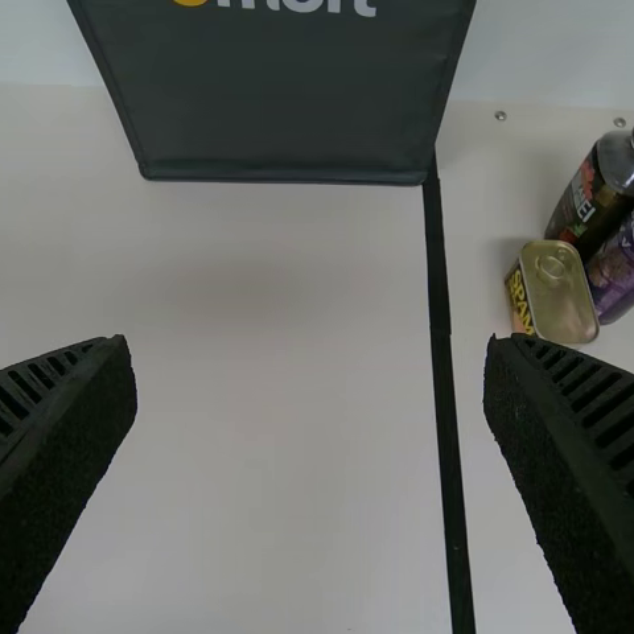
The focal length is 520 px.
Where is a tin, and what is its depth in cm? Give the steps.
Location: (555, 293)
Edges: (509, 300), (588, 287)
Apparent size = √((588 − 509)² + (300 − 287)²) = 80 px
Physical size ≈ 6.7 cm
Depth = focal length × physical size / apparent size = 520 × 6.7 / 80 = 43.5 cm
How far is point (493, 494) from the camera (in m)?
0.414
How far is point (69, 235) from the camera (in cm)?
49.6
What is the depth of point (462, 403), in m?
0.444
